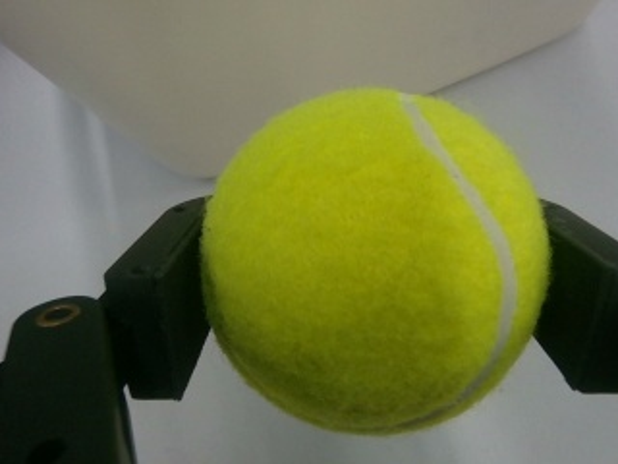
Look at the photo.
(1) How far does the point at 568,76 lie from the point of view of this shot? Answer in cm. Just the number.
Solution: 21
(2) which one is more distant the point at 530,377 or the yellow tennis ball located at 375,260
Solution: point at 530,377
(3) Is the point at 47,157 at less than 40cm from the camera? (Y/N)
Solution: Y
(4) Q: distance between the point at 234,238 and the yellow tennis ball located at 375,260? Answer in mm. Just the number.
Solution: 25
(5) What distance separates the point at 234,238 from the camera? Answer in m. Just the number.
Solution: 0.07
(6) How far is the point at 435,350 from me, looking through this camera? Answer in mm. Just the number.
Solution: 64
